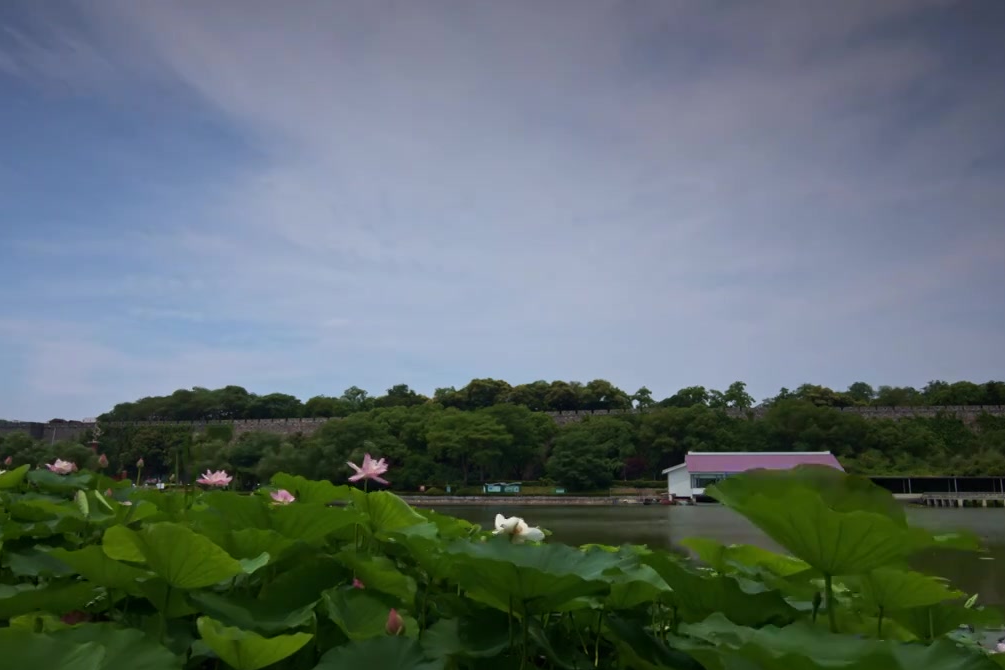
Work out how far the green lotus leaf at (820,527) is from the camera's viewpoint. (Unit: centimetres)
185.4 centimetres or so.
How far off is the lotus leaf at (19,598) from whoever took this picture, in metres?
I'd estimate 1.871 metres.
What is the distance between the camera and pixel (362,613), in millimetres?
1887 millimetres from the camera.
